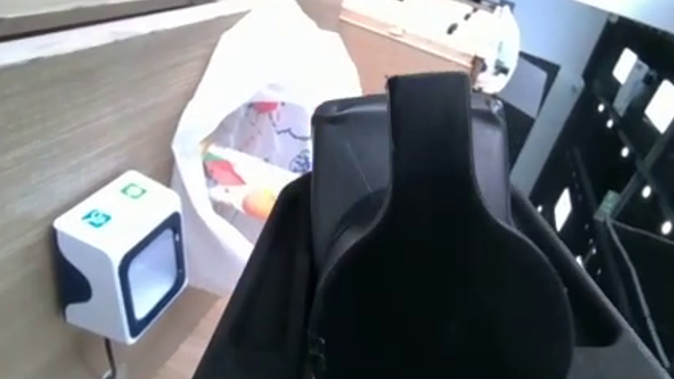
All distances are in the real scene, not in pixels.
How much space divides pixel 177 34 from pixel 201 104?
0.200 feet

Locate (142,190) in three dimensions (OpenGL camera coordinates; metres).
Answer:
(-0.162, -0.001, -0.440)

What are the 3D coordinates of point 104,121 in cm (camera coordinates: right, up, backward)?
(-17.7, 5.1, -40.4)

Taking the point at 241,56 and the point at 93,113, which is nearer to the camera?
the point at 93,113

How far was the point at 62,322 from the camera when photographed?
0.446 m

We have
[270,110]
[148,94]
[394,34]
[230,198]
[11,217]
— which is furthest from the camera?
[394,34]

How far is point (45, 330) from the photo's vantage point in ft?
1.401

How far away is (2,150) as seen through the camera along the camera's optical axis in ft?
1.041

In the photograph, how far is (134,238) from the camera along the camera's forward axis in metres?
0.401

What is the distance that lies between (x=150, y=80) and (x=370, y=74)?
0.586 meters

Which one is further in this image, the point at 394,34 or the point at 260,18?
the point at 394,34

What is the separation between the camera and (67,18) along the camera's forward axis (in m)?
0.461

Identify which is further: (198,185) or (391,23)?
(391,23)

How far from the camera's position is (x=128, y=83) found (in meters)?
0.414

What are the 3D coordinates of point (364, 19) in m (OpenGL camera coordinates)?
(0.052, 0.312, -0.971)

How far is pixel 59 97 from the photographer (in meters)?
0.347

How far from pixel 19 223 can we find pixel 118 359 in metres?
0.280

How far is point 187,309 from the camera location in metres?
0.729

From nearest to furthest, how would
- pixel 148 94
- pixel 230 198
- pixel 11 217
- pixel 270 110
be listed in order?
pixel 11 217, pixel 148 94, pixel 230 198, pixel 270 110

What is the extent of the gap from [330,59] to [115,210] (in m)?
0.268

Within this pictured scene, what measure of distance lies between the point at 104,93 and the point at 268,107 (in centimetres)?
30.1

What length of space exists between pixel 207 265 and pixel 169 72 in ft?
0.673

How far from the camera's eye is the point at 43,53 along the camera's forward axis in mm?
321
